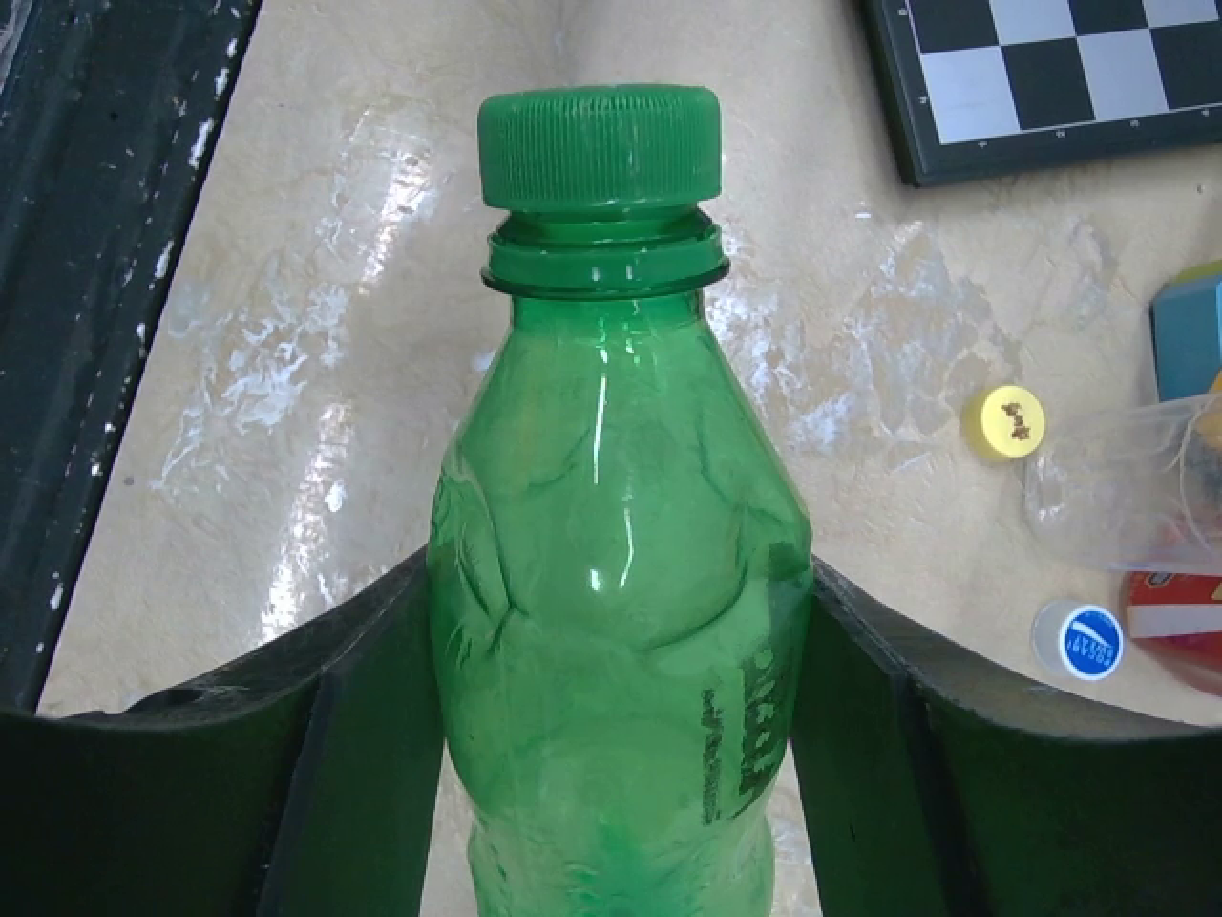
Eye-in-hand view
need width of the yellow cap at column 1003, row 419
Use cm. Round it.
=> 3cm.
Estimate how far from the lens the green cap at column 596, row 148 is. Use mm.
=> 82mm.
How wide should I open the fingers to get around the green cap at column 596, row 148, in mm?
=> 12mm.
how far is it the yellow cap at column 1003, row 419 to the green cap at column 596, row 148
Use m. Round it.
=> 0.26m.
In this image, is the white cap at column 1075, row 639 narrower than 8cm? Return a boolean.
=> True
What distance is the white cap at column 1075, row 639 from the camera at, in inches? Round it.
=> 11in.
